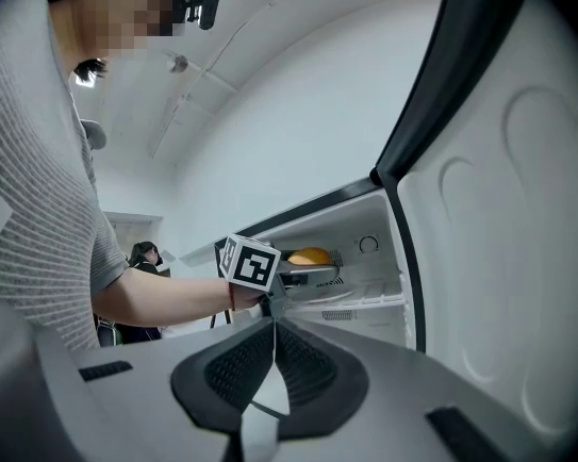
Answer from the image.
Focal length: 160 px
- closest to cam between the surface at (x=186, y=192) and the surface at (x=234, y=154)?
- The surface at (x=234, y=154)
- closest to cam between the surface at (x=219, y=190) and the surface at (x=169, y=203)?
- The surface at (x=219, y=190)
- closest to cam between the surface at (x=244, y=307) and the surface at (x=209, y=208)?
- The surface at (x=244, y=307)
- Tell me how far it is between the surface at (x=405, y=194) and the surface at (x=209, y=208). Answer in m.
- 1.71 m
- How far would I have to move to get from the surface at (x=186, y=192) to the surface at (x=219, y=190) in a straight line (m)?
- 0.82 m
